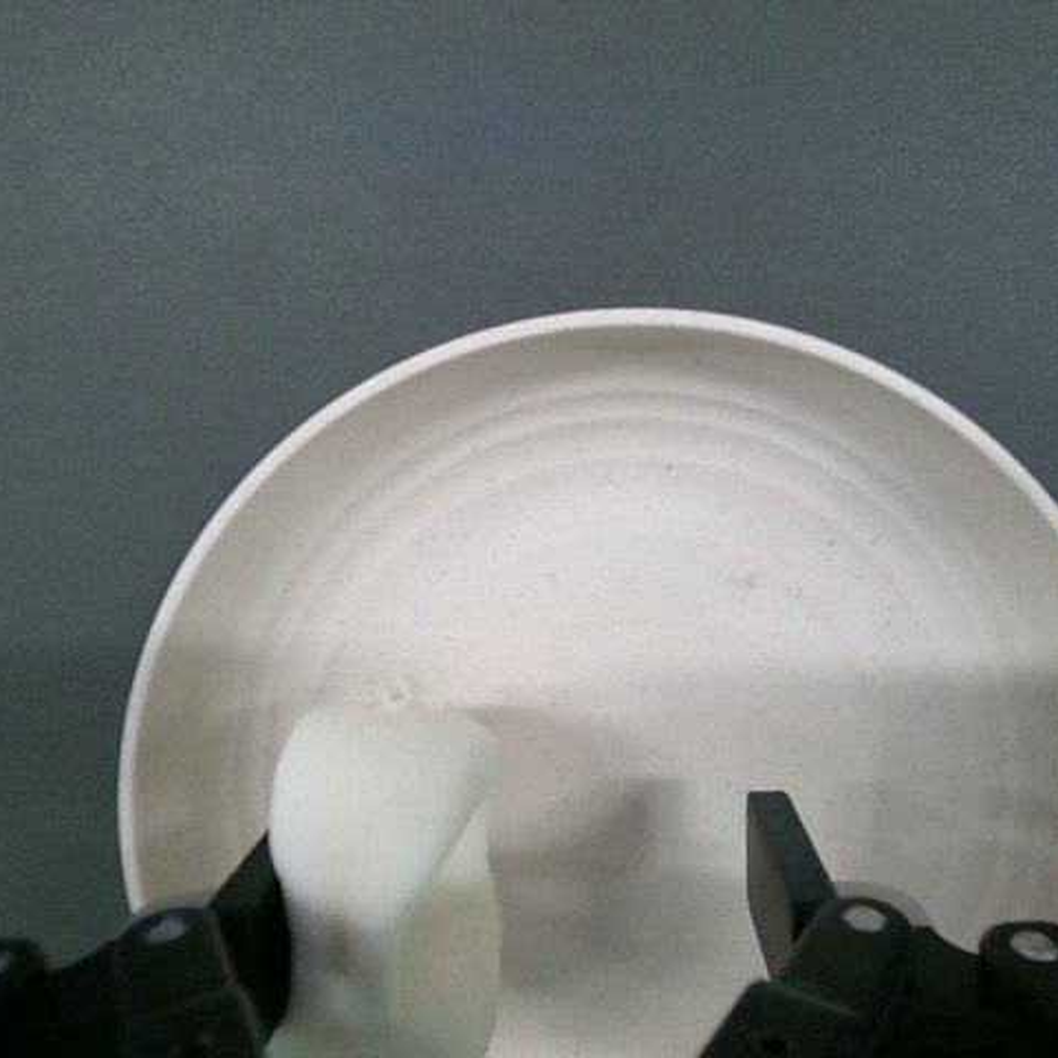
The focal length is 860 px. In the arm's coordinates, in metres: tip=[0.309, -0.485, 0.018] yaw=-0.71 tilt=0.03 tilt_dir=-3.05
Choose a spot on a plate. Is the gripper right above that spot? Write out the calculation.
Plate: at (765, 574)
Where the gripper would land: (553, 808)
Offset right in the image ~ 0.046 m
Offset up in the image ~ 0.052 m
Image right, in the arm's axes = (cos(yaw), sin(yaw)) = (cos(-0.71), sin(-0.71)) = (0.758, -0.652)
Image up, in the arm's axes = (-sin(yaw), cos(yaw)) = (0.652, 0.758)
Move = offset right * image right + offset up * image up = 0.046 * (0.758, -0.652) + 0.052 * (0.652, 0.758) = (0.069, 0.009) m
Target = tip + move = (0.309, -0.485) + (0.069, 0.009) = (0.378, -0.476) m
Length of the move = sqrt(0.069**2 + 0.009**2) = 0.070 m
Lined up (within 0.02 m)? 0.070 >= 0.02, so no
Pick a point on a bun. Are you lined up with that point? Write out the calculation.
Bun: at (386, 871)
Where the gripper would land: (553, 808)
Offset right in the image ~ -0.019 m
Offset up in the image ~ 0.016 m, ignoring height (the point only appears below the landing spot because of the viewpoint)
Image right, in the arm's axes = (cos(yaw), sin(yaw)) = (cos(-0.71), sin(-0.71)) = (0.758, -0.652)
Image up, in the arm's axes = (-sin(yaw), cos(yaw)) = (0.652, 0.758)
Move = offset right * image right + offset up * image up = -0.019 * (0.758, -0.652) + 0.016 * (0.652, 0.758) = (-0.004, 0.025) m
Target = tip + move = (0.309, -0.485) + (-0.004, 0.025) = (0.305, -0.460) m
Length of the move = sqrt((-0.004)**2 + 0.025**2) = 0.025 m
Lined up (within 0.02 m)? 0.025 >= 0.02, so no
